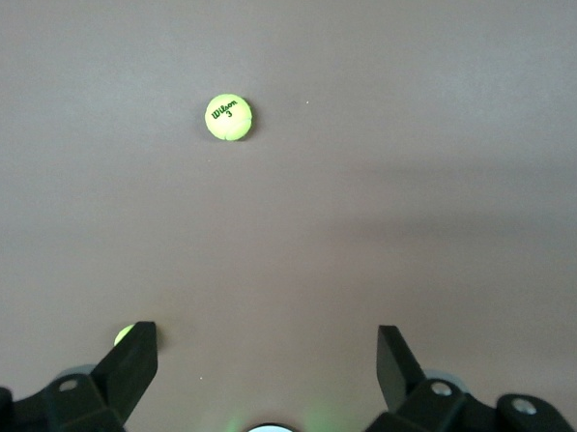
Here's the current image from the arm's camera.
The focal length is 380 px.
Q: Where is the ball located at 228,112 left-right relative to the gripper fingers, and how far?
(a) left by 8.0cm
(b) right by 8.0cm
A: (a)
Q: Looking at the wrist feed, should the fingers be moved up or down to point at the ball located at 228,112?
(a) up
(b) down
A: (a)
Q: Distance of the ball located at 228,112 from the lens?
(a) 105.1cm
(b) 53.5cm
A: (b)
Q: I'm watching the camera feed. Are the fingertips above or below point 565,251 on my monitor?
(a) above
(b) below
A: (b)
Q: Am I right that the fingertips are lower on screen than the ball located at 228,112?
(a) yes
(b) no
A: (a)
